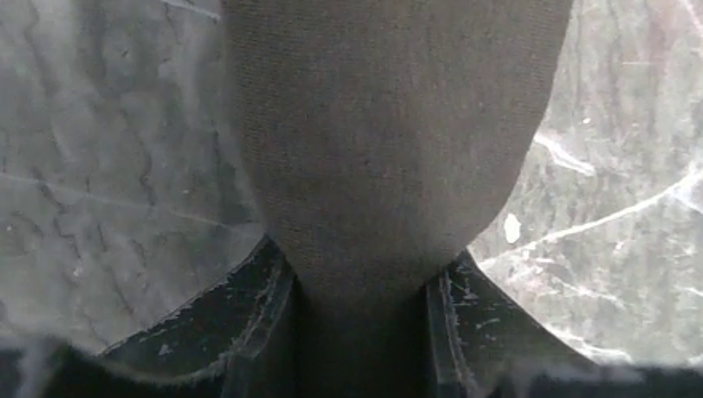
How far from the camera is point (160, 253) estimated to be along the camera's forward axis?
0.468ft

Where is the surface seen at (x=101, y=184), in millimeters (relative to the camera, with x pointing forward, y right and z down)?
(134, -47, -3)

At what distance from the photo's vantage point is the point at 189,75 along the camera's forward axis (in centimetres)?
13.6

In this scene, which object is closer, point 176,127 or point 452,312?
point 452,312

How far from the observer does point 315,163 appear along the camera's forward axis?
9.9cm

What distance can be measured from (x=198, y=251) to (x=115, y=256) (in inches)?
0.64

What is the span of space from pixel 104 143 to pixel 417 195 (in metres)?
0.065

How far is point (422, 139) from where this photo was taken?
3.86 inches

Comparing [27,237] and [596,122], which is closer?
[27,237]

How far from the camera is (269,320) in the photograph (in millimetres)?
89

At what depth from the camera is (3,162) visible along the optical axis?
0.410 feet

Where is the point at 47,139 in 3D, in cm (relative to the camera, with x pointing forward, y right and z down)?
(12.7, -5.4, -1.1)

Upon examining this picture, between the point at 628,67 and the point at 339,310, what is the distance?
133 millimetres

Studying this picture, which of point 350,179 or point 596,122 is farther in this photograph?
point 596,122

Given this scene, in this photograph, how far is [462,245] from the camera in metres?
0.110

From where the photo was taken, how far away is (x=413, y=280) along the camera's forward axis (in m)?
0.105

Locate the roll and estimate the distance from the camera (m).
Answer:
(400, 61), 0.093 m
